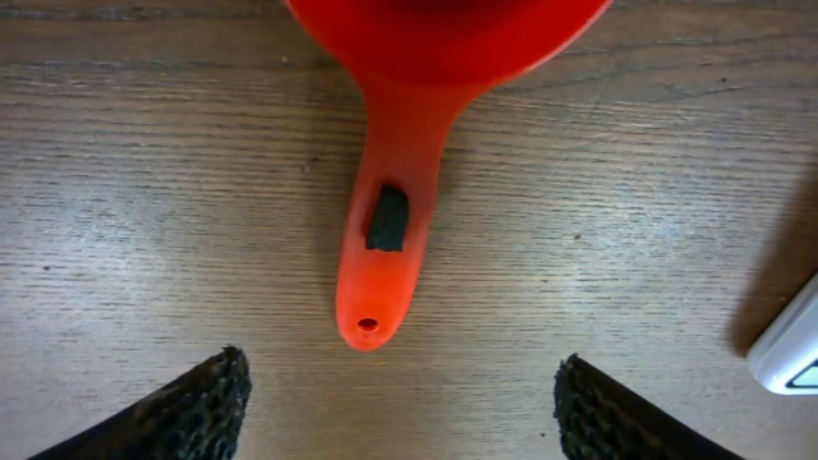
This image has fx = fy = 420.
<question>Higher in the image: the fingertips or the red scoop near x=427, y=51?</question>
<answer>the red scoop near x=427, y=51</answer>
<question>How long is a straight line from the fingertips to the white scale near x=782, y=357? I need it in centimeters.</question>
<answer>13.6</answer>
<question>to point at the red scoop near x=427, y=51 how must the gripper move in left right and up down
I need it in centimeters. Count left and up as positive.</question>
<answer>-0.4, +6.8</answer>
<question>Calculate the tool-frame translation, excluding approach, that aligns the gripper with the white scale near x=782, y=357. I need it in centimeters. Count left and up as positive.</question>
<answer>-12.8, -2.8</answer>
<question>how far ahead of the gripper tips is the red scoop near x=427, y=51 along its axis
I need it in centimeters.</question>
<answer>0.8</answer>
